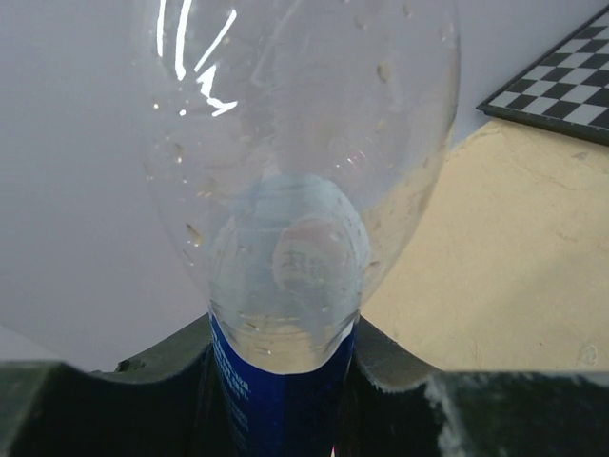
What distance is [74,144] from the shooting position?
19.71 inches

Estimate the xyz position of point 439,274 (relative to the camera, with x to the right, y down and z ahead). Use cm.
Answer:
(16.5, 5.6, 47.6)

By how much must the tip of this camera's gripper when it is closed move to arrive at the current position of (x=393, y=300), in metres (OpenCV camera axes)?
(0.117, 0.066, 0.340)

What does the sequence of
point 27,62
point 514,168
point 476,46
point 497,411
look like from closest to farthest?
1. point 497,411
2. point 27,62
3. point 514,168
4. point 476,46

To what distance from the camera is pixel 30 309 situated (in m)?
0.591

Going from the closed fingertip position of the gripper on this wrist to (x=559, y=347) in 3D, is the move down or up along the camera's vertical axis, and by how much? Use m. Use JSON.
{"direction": "down", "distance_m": 0.086}

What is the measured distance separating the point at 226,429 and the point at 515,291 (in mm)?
395

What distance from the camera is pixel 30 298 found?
58.2 cm

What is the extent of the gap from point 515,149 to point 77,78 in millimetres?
613

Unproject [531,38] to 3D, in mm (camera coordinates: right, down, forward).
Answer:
(373, -326, 619)

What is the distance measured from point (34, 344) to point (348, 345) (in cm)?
72.5

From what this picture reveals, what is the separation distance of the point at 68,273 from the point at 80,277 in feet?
0.056

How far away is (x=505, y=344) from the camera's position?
37.5 centimetres

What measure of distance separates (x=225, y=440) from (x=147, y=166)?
0.509 m

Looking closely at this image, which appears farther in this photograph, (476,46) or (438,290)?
(476,46)

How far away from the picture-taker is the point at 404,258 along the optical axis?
1.719 ft

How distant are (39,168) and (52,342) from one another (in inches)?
12.23

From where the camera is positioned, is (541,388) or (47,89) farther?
(47,89)

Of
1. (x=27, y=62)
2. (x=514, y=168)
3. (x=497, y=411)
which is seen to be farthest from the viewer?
(x=514, y=168)

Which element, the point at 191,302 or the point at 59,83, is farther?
the point at 191,302

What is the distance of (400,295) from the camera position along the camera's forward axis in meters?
0.487

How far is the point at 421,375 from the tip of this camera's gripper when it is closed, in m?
0.087

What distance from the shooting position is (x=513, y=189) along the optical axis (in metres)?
0.502

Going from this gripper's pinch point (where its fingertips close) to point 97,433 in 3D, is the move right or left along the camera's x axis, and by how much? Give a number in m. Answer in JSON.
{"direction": "left", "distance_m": 0.018}

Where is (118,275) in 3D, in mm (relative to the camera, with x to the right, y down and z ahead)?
(-316, 73, 606)

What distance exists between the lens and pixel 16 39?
1.421ft

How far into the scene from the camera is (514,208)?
0.481 m
